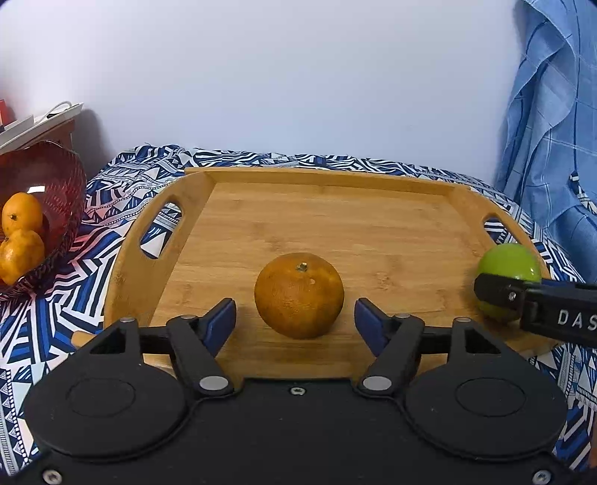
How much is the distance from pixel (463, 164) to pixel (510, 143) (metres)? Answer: 0.14 m
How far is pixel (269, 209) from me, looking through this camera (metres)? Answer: 0.28 m
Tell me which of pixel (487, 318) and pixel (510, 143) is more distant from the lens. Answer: pixel (510, 143)
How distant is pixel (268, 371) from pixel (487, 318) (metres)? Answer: 0.17 m
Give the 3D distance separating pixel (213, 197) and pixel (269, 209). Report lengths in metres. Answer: 0.07 m
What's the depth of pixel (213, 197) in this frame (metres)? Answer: 0.30 m
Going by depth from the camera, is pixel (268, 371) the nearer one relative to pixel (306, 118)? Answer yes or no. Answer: yes
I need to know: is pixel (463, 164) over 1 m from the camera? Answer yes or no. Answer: no
